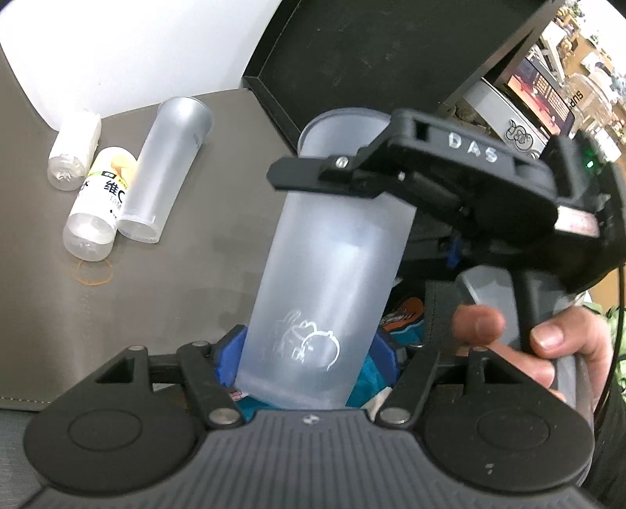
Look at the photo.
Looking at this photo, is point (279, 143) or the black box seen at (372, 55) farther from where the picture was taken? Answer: point (279, 143)
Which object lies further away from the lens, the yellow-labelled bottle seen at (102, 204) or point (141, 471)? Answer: yellow-labelled bottle seen at (102, 204)
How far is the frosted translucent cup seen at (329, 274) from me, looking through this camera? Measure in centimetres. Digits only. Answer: 11.4
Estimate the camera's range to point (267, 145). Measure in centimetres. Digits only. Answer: 41.0
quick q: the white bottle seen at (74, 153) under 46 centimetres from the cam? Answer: yes
